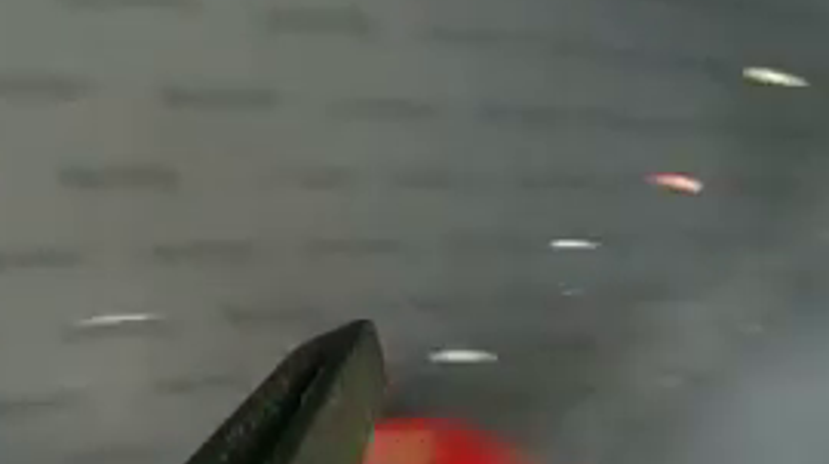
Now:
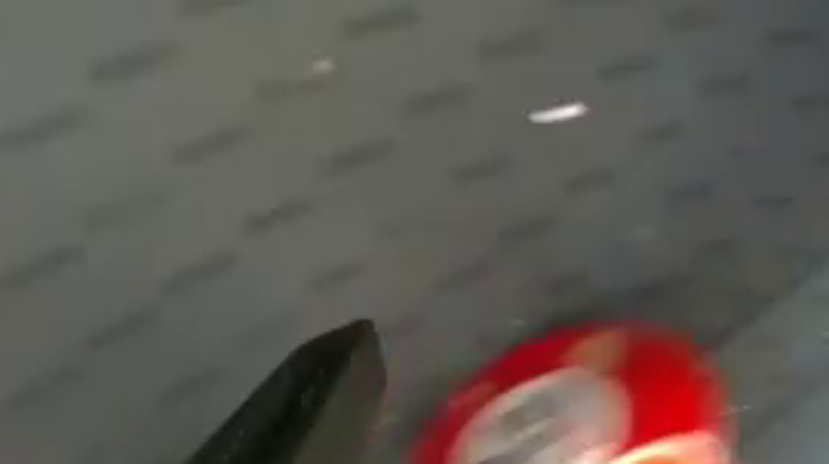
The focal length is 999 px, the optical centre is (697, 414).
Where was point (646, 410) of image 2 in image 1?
out of view
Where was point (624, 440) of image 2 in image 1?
out of view
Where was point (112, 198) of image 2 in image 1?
out of view
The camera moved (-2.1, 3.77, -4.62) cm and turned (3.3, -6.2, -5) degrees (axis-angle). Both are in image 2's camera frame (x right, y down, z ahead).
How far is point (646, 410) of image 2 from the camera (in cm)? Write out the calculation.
In image 1: out of view, so can't triangulate
Depth ~ 29.0 cm
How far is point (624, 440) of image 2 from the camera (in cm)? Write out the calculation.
In image 1: out of view, so can't triangulate
Depth ~ 28.6 cm
